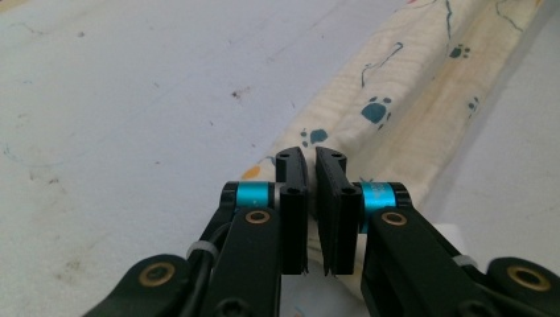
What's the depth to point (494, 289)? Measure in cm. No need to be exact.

5

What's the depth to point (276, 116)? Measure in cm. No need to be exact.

18

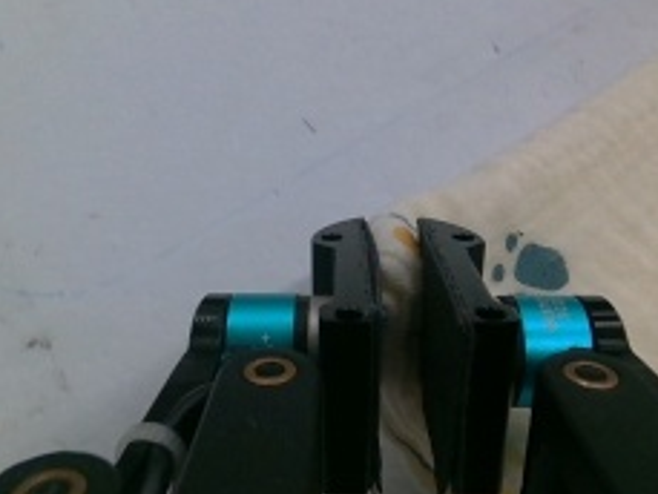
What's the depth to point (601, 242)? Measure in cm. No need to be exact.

13

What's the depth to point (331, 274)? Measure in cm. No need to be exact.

10

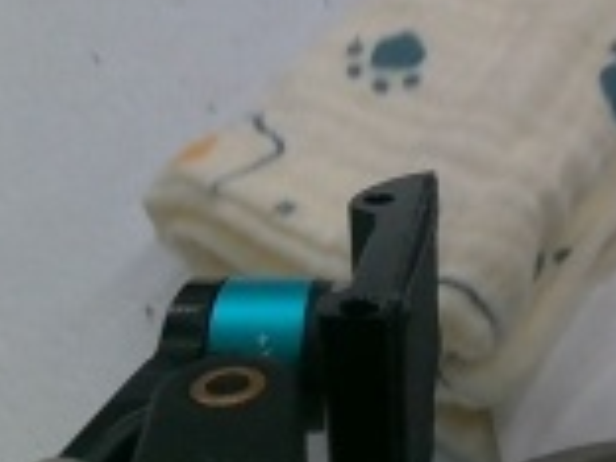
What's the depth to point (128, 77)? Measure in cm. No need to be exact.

20

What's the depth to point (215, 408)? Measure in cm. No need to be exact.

7

